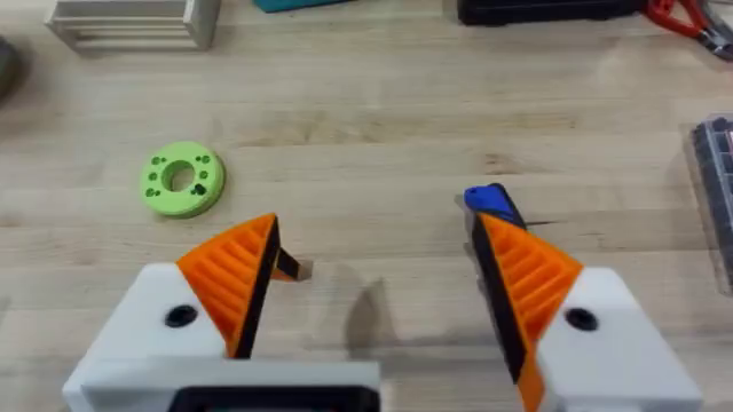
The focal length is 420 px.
### Given the surface at column 222, row 49 and the surface at column 621, row 242, return the one farther from the camera.
The surface at column 222, row 49.

### What's the range from the camera to the surface at column 176, row 50 in mm? No need to be exact. Say it as you would aloud.
Five hundred forty-six millimetres.

### Would you say the surface at column 356, row 307 is behind the surface at column 659, row 34, depth-wise, from the camera's view?
No.

### the depth at the surface at column 601, row 87 in mm? No need to be exact. Say it as you would aloud.
Five hundred millimetres.

### Guess how far the surface at column 326, row 17 is from the lens. Report lengths in mm. No need to be exact. Say it as you would aloud.
Five hundred fifty-three millimetres.

### The surface at column 621, row 242 from the surface at column 326, row 17, distance in mm? No need to be exact. Say it as you would aloud.
Four hundred forty-five millimetres.

